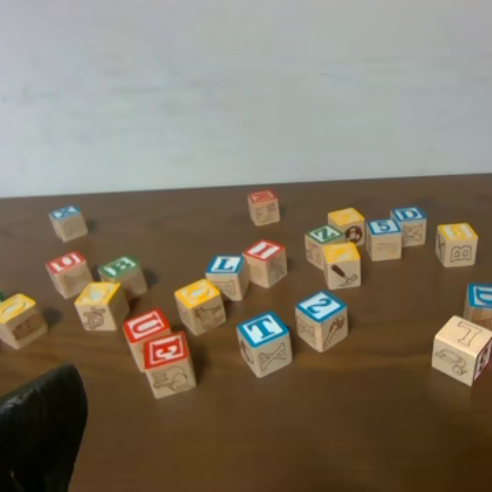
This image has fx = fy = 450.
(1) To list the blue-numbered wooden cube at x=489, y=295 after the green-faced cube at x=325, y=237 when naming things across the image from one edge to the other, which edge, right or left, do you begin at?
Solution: left
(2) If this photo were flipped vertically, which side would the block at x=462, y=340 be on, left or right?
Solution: right
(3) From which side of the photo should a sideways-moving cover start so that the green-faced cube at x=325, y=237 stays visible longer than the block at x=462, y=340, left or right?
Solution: right
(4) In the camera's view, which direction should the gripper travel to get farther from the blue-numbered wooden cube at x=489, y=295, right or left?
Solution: left
